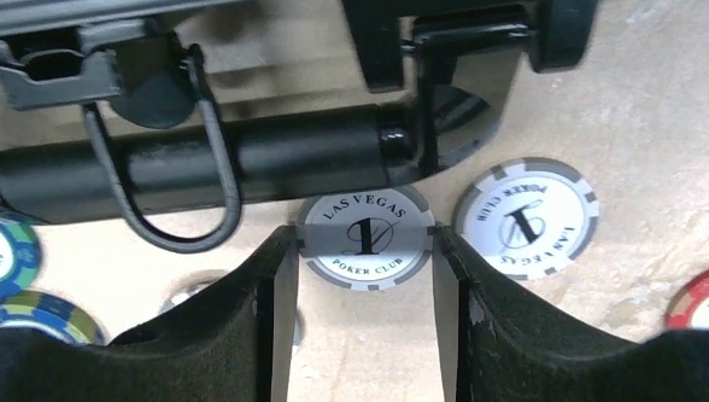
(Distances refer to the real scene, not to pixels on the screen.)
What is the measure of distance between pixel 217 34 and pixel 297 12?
2.0 centimetres

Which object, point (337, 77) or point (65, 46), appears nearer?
point (65, 46)

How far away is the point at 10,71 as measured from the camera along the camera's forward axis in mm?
76

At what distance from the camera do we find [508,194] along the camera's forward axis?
0.469 ft

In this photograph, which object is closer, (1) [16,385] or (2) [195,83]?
(1) [16,385]

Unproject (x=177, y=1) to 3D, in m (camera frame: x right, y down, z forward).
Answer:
(-0.024, -0.027, 0.070)

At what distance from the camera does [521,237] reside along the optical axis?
0.150 metres

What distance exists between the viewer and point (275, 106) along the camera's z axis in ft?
0.434

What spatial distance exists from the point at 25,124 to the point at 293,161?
78 millimetres

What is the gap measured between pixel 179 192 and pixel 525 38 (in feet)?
0.263

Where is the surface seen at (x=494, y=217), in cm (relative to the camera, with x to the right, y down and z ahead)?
(4.0, 0.5, 14.7)

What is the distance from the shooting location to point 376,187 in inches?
4.81

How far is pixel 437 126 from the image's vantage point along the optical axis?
9.9 cm

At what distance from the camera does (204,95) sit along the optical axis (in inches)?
4.13

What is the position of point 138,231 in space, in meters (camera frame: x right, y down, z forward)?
(-0.049, 0.007, 0.120)

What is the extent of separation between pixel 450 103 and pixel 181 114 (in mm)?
54

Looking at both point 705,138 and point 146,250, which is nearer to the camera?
point 705,138

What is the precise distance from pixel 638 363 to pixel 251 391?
0.060 meters

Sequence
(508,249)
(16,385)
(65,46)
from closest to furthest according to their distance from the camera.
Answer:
(16,385) → (65,46) → (508,249)

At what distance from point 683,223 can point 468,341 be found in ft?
0.314

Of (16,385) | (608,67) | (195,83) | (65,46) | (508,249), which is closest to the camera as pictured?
(16,385)

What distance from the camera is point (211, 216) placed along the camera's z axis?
0.151m

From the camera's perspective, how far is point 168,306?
0.555 ft
